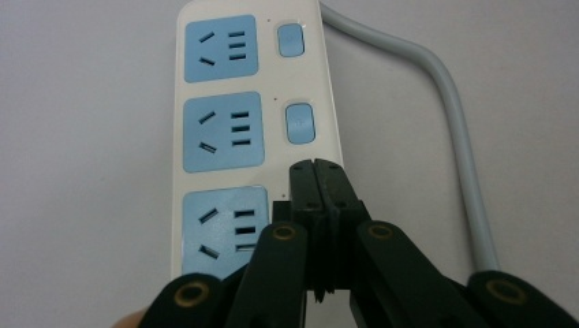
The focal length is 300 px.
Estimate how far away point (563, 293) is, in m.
0.124
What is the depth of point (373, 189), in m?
0.144
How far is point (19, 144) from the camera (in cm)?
16.8
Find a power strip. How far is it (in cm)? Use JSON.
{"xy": [256, 125], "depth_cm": 12.8}
